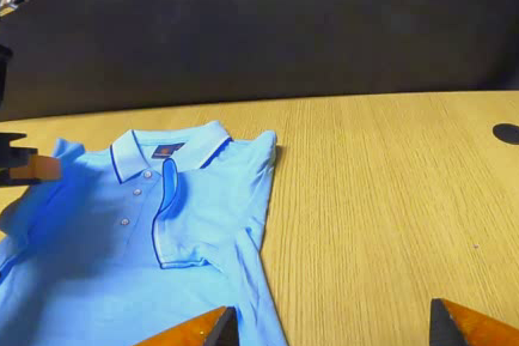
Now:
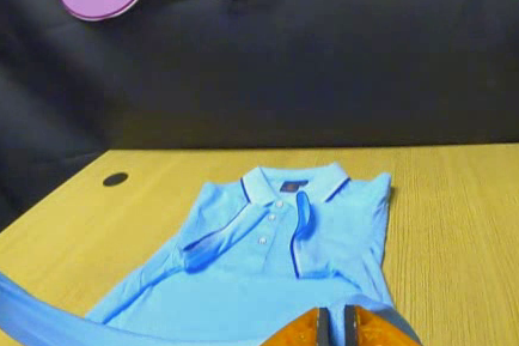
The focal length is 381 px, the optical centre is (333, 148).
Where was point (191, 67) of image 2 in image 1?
[59, 25]
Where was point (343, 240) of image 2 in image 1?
[216, 217]
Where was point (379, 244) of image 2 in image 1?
[258, 222]
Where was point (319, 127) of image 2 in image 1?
[198, 82]
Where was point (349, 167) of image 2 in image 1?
[231, 124]
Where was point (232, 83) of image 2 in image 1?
[101, 38]
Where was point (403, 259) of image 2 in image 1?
[288, 239]
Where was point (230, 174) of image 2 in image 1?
[102, 140]
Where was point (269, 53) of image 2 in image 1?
[138, 1]
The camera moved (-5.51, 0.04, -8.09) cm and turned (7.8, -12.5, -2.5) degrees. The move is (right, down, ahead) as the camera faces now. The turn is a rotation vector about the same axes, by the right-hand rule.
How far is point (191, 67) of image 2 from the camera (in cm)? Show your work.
In image 1: (59, 25)
Lens distortion: too large to triangulate
Depth ~ 64.4 cm
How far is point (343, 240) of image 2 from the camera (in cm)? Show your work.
In image 1: (216, 217)
Lens distortion: too large to triangulate
Depth ~ 45.6 cm
